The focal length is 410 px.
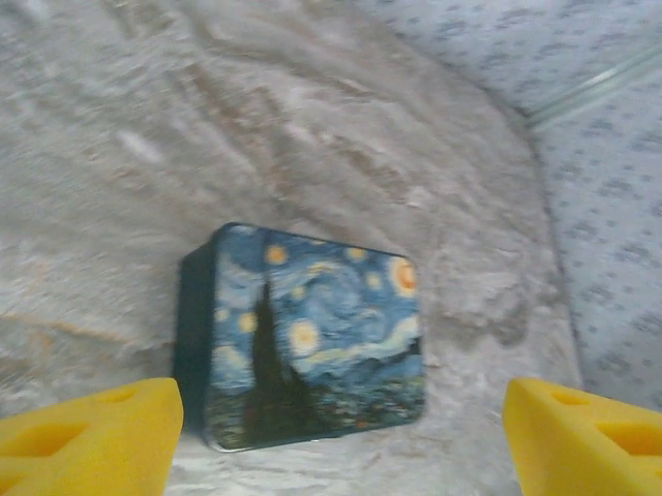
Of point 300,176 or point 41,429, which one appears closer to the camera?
point 41,429

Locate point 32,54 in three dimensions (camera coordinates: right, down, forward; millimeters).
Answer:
(-202, -130, 268)

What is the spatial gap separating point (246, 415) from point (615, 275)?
697mm

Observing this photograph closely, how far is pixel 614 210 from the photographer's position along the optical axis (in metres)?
0.692

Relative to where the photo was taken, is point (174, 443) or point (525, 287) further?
point (525, 287)

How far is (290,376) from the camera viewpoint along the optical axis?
244 millimetres

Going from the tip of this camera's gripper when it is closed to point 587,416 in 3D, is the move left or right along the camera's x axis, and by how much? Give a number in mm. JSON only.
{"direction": "right", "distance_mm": 42}

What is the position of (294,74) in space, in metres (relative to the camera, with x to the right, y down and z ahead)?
(-0.043, -0.178, 0.415)

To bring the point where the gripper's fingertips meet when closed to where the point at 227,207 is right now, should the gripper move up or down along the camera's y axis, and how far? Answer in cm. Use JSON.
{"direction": "up", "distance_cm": 6.9}

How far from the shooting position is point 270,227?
352 mm

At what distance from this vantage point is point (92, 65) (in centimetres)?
29.0

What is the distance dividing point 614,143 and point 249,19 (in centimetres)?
65.2

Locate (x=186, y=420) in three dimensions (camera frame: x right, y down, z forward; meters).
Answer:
(-0.087, 0.100, 0.234)

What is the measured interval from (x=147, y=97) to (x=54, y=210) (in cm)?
11.3

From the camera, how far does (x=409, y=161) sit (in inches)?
19.77

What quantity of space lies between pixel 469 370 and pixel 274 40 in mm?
421

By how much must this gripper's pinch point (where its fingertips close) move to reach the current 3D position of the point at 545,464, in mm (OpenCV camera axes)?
(38, 6, -17)

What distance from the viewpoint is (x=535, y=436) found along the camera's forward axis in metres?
0.080

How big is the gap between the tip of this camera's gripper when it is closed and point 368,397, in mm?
197

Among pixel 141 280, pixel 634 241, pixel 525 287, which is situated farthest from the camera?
pixel 634 241

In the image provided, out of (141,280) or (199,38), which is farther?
(199,38)

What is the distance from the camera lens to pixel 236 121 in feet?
1.168

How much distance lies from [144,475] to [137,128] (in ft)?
0.920

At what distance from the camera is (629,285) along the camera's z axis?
0.664 m

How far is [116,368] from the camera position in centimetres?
25.3

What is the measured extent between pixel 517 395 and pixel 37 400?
0.835ft

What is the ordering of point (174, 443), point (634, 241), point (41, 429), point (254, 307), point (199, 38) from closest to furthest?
point (41, 429) → point (174, 443) → point (254, 307) → point (199, 38) → point (634, 241)
